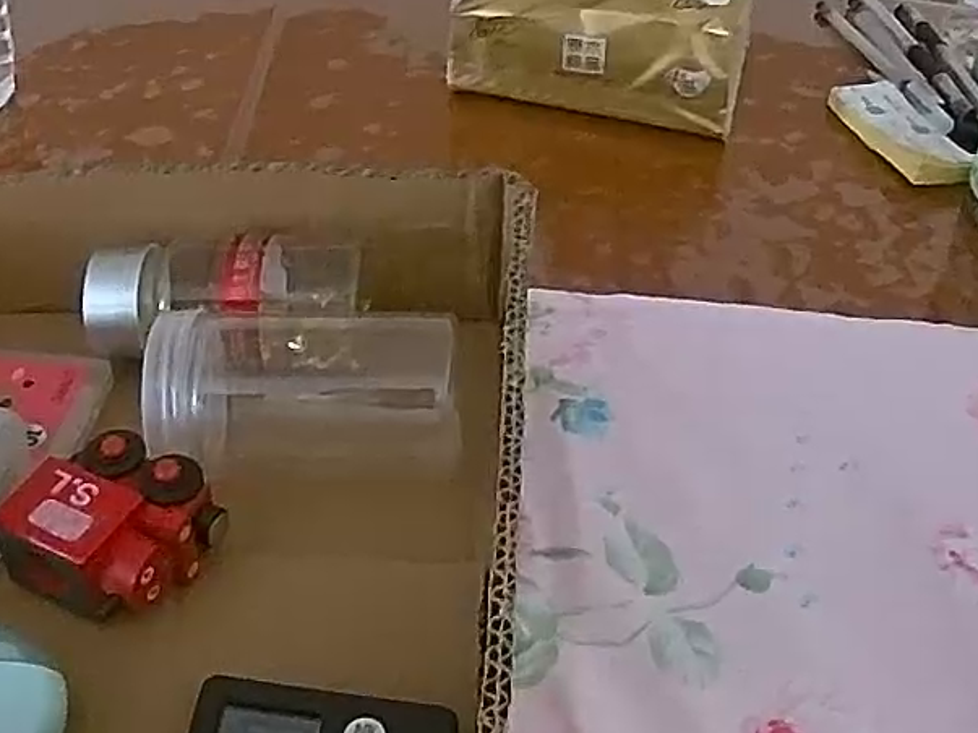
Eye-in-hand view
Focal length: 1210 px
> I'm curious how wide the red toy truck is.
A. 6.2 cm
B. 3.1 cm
A. 6.2 cm
